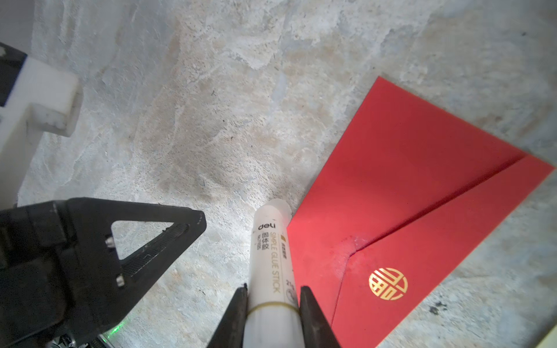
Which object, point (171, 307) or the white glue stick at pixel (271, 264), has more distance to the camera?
point (171, 307)
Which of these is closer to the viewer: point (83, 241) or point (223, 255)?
point (83, 241)
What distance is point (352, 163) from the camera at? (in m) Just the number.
0.15
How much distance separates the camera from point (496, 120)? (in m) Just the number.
0.12
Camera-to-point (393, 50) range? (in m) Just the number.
0.13
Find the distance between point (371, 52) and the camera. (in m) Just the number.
0.13
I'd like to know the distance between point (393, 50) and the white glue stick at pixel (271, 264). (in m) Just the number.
0.15
